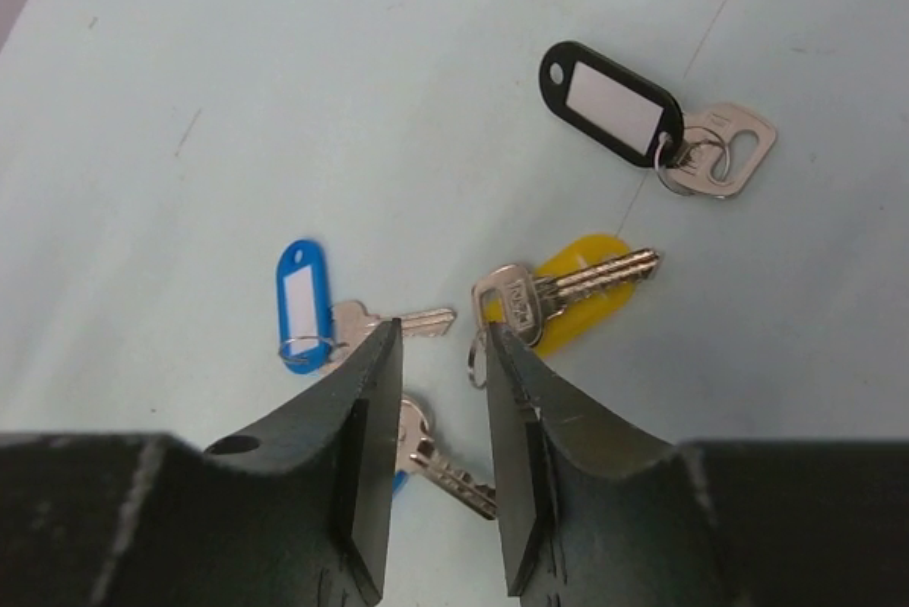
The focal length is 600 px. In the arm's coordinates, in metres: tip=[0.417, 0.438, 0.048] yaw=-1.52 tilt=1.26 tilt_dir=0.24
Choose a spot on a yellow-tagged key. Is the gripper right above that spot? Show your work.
Yellow-tagged key: at (595, 248)
Spot straight below the gripper: (494, 353)
Gap right in the image: about 0.032 m
Gap up in the image: about 0.024 m
Image right, in the arm's axes = (cos(yaw), sin(yaw)) = (cos(-1.52), sin(-1.52)) = (0.051, -0.999)
Image up, in the arm's axes = (-sin(yaw), cos(yaw)) = (0.999, 0.051)
Move = gap right * image right + gap up * image up = 0.032 * (0.051, -0.999) + 0.024 * (0.999, 0.051) = (0.026, -0.031) m
Goal = tip + move = (0.417, 0.438) + (0.026, -0.031) = (0.443, 0.407) m
Distance to move = sqrt(0.026^2 + (-0.031)^2) = 0.040 m
Lined up (within 0.02 m)? 0.040 >= 0.02, so no
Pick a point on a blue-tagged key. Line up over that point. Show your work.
Blue-tagged key: at (300, 273)
Spot straight below the gripper: (494, 353)
Gap right in the image: about -0.073 m
Gap up in the image: about 0.035 m
Image right, in the arm's axes = (cos(yaw), sin(yaw)) = (cos(-1.52), sin(-1.52)) = (0.051, -0.999)
Image up, in the arm's axes = (-sin(yaw), cos(yaw)) = (0.999, 0.051)
Move = gap right * image right + gap up * image up = -0.073 * (0.051, -0.999) + 0.035 * (0.999, 0.051) = (0.031, 0.075) m
Goal = tip + move = (0.417, 0.438) + (0.031, 0.075) = (0.448, 0.513) m
Distance to move = sqrt(0.031^2 + 0.075^2) = 0.081 m
Lined up to begin with (within 0.02 m)? 0.081 >= 0.02, so no
